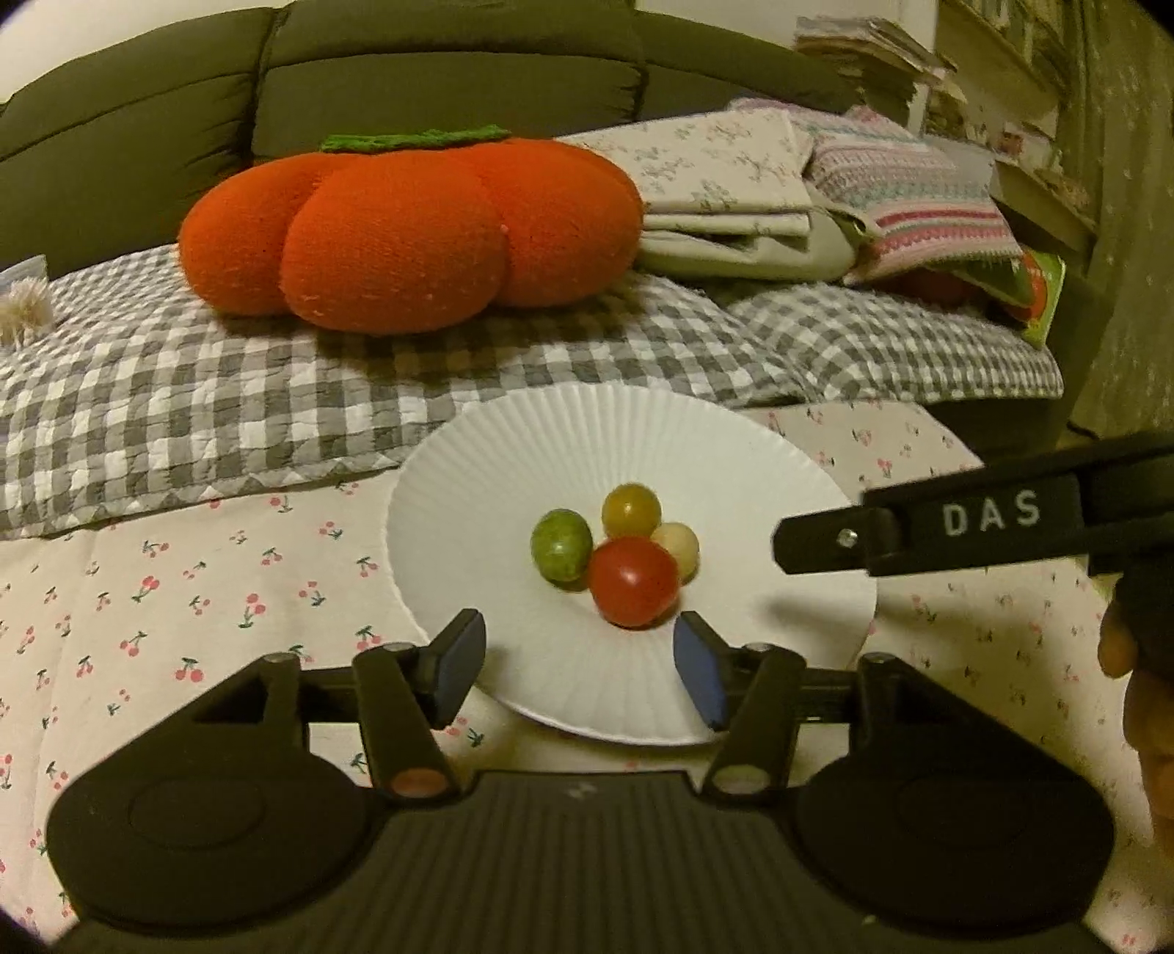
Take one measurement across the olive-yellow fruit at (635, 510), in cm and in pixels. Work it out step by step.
Physical size ≈ 2.8 cm
Opposite edges: (601, 511), (661, 510)
Size in the image = √((661 − 601)² + (511 − 510)²) = 60 px
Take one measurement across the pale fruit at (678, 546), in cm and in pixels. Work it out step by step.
Physical size ≈ 2.7 cm
Opposite edges: (663, 522), (696, 572)
Size in the image = √((696 − 663)² + (572 − 522)²) = 60 px
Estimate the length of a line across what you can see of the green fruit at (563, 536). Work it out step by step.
Physical size ≈ 3.2 cm
Opposite edges: (551, 583), (570, 510)
Size in the image = √((570 − 551)² + (583 − 510)²) = 75 px
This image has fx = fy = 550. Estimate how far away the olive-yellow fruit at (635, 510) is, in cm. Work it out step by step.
Depth = focal length × physical size / size in the image = 550 × 2.8 / 60 = 25.7 cm
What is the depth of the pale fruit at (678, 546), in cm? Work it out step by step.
Depth = focal length × physical size / size in the image = 550 × 2.7 / 60 = 24.8 cm
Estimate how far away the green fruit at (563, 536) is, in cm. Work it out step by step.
Depth = focal length × physical size / size in the image = 550 × 3.2 / 75 = 23.5 cm
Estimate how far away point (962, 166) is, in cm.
94.4
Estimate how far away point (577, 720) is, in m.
0.153
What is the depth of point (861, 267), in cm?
50.9
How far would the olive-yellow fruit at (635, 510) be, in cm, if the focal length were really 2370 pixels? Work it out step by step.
Depth = focal length × physical size / size in the image = 2370 × 2.8 / 60 = 110.6 cm
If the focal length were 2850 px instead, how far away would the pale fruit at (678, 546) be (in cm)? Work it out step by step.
Depth = focal length × physical size / size in the image = 2850 × 2.7 / 60 = 128.3 cm
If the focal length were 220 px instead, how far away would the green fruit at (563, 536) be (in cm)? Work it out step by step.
Depth = focal length × physical size / size in the image = 220 × 3.2 / 75 = 9.4 cm
